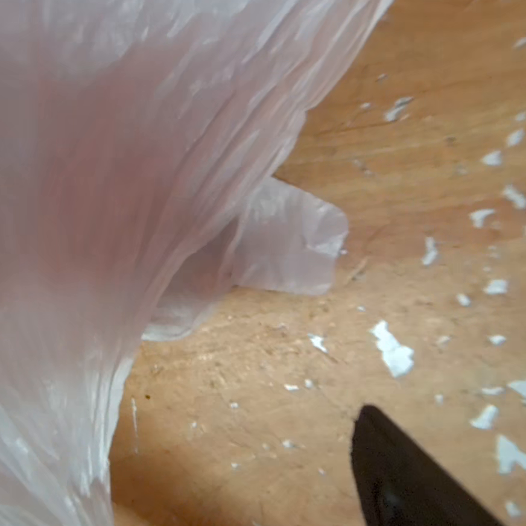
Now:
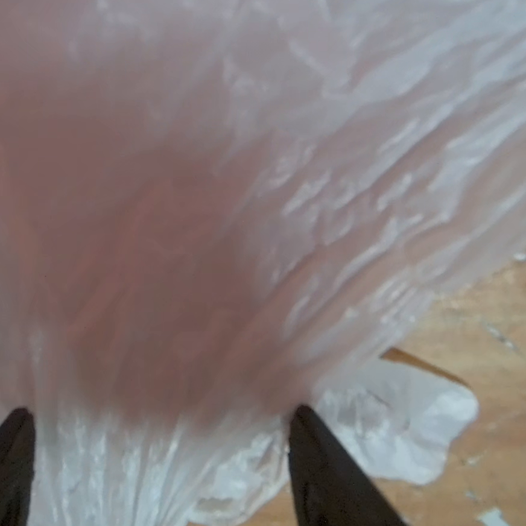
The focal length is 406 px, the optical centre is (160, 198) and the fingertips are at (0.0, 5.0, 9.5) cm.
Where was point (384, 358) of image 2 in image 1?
[284, 184]
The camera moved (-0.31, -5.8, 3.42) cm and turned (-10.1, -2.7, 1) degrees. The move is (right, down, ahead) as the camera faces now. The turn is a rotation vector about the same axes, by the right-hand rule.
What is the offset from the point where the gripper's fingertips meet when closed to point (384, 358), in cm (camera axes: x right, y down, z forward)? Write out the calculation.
In image 1: (284, 184)
Lens distortion: small
With the camera's turn undone = (284, 184) rotated by (10.1, 2.7, -1) degrees = (307, 108)
Shift in y = 108 - 358 = -250 px
Pixels from centre = 108 - 198 = -90 px
Depth = (focal length * move down - pixels from centre * move ahead) / shift = (406 * (-5.8) - (-90) * 3.42) / (-250) = (-2354.8 - (-307.8)) / (-250) = -2047 / (-250) = 8.2 cm
Right of the camera ≈ 4.5 cm
Down from the camera ≈ 3.0 cm
From the fingertips = (right, down, depth) - fingertips = (4.5, 3.0, 8.2) - (0.0, 5.0, 9.5) = (4.5, -2.0, -1.3) cm
Would closing now pinch that exact spot? no
